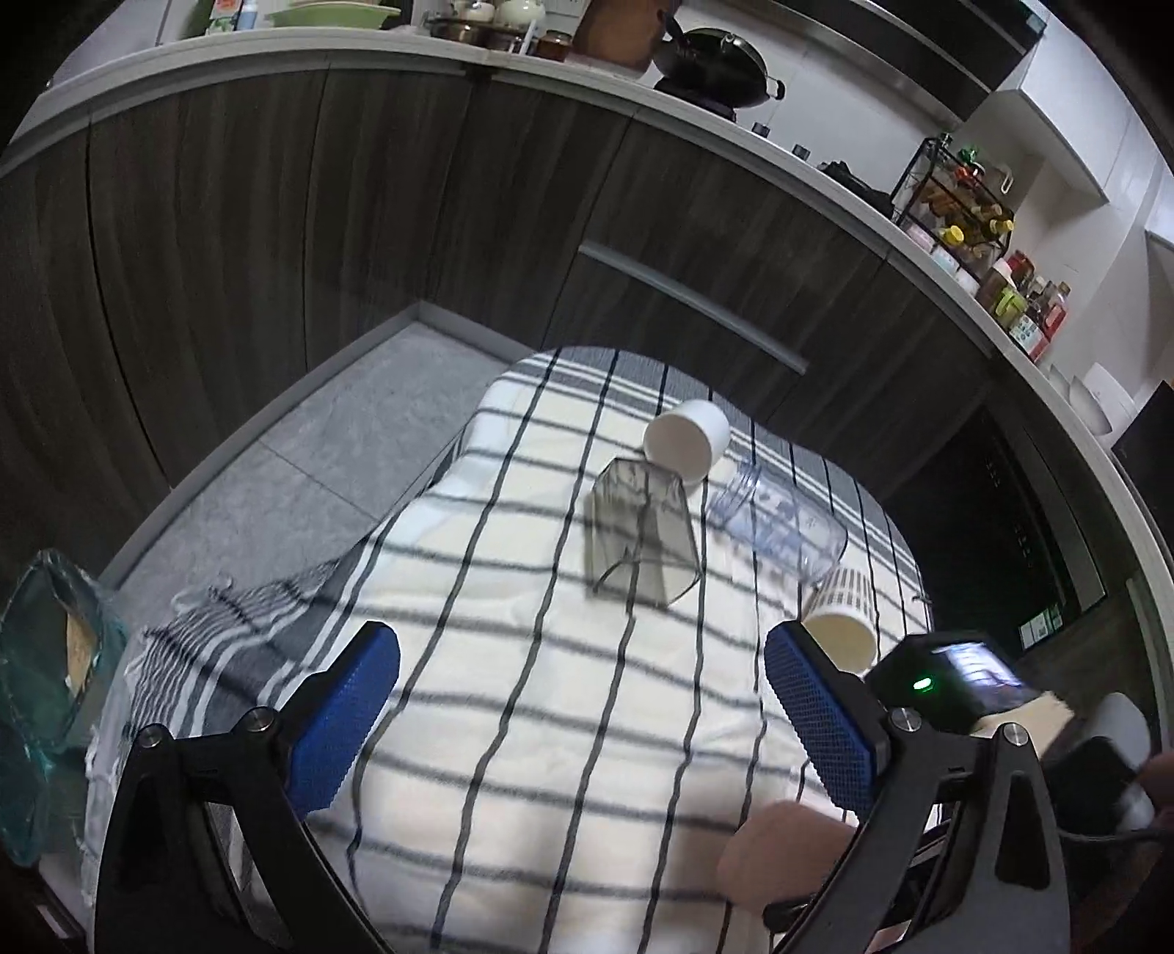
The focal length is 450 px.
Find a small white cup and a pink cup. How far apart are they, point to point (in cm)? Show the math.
Small white cup: at (687, 445), depth ≈ 38.4 cm
Pink cup: at (778, 852), depth ≈ 16.1 cm
Difference in the image plane ≈ 22.7 cm
Depth difference = 38.4 − 16.1 = 22.3 cm
Total distance = √(difference in the image plane² + depth difference²) = √(22.7² + 22.3²) = 31.8 cm
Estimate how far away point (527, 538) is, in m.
0.322
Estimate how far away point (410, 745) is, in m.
0.208
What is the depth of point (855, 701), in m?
0.072
